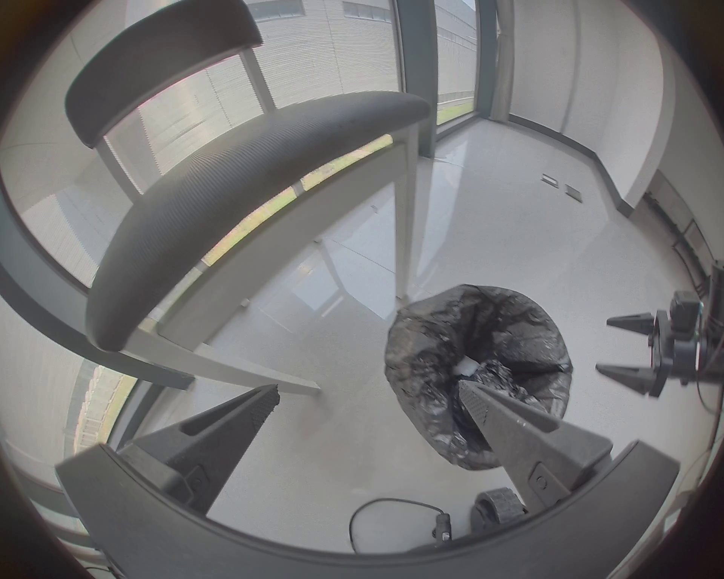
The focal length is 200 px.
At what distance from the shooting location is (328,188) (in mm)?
160

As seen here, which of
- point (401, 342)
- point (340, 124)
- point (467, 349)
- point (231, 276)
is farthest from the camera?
point (467, 349)

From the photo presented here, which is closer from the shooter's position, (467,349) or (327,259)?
(467,349)

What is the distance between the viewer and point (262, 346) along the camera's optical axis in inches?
19.83

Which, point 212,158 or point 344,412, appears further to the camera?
point 344,412

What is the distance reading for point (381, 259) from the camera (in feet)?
1.993

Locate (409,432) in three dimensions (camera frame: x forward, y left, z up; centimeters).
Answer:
(36.0, -10.2, -30.6)

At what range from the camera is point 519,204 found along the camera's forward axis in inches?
26.51

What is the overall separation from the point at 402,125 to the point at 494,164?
1186mm

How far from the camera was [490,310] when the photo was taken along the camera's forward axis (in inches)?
10.00

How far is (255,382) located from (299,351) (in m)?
0.272

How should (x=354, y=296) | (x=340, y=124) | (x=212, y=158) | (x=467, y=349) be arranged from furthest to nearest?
1. (x=354, y=296)
2. (x=467, y=349)
3. (x=340, y=124)
4. (x=212, y=158)

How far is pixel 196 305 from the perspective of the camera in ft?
0.389

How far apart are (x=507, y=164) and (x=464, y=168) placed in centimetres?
34.2

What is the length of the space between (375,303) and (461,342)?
0.304 metres

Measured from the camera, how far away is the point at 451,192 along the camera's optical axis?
2.463 feet

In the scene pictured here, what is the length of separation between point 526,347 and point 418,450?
30.6 cm

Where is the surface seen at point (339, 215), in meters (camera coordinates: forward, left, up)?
(0.188, 0.023, 0.077)

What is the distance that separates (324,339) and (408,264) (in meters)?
0.283

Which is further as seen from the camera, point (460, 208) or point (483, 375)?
point (460, 208)

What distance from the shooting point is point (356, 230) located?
0.691 meters

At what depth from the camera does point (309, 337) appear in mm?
503

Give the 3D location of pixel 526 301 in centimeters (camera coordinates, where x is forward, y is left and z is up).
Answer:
(23.0, -23.7, -1.5)
